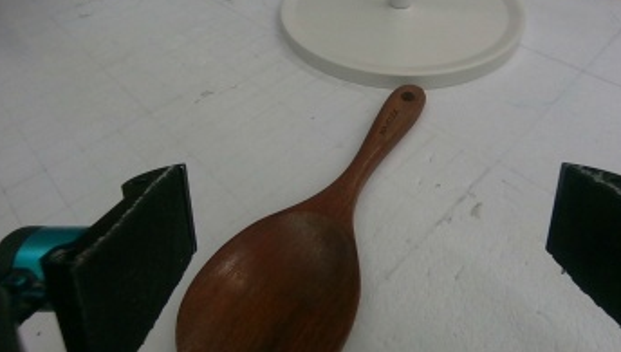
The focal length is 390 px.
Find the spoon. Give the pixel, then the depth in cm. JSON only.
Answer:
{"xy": [298, 264], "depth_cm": 17.1}

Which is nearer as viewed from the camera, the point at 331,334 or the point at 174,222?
the point at 174,222

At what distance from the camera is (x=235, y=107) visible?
0.889 ft

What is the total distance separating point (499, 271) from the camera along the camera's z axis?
0.604 feet

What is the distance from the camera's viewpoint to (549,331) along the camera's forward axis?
0.163 m

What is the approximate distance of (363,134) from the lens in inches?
9.84

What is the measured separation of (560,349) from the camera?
15.8 centimetres

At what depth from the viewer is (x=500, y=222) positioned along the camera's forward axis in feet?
0.662

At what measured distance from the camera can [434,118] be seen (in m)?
0.256

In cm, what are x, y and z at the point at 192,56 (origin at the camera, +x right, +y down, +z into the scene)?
(-9.4, -9.6, 31.6)

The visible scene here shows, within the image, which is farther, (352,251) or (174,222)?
(352,251)

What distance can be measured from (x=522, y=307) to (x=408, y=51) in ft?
0.631

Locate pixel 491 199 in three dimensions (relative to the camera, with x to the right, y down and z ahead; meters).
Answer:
(0.100, 0.013, 0.212)

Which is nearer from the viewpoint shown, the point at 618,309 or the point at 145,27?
the point at 618,309

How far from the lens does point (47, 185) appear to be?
23.9 cm

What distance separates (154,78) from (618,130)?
0.323 metres

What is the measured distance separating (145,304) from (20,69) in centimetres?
34.1

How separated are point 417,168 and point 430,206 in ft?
0.091
